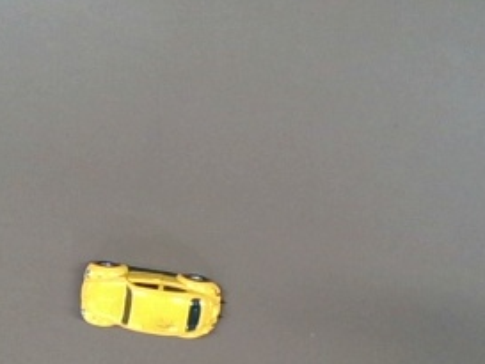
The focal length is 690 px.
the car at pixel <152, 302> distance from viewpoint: 50.5 centimeters.
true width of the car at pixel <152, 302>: 4.5 centimeters.
